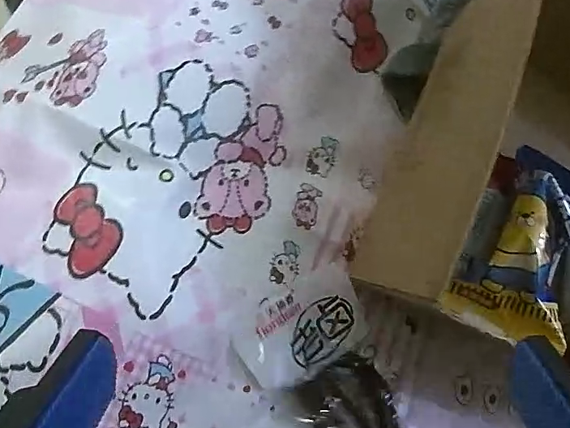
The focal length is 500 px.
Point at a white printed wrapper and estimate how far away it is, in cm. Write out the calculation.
Location: (298, 328)
Endpoints: (281, 290), (317, 370)
Apparent span = √((317 - 281)² + (370 - 290)²) = 88 px
Actual span ≈ 4.3 cm
Distance from the camera = focal length × actual span / apparent span = 500 × 4.3 / 88 = 24.4 cm
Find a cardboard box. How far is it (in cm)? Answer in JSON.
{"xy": [470, 157], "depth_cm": 19.1}
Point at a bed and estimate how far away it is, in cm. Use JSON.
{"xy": [177, 19], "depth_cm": 27.0}
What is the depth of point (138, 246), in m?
0.219
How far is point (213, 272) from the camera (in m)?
0.229
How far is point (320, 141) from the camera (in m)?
0.279
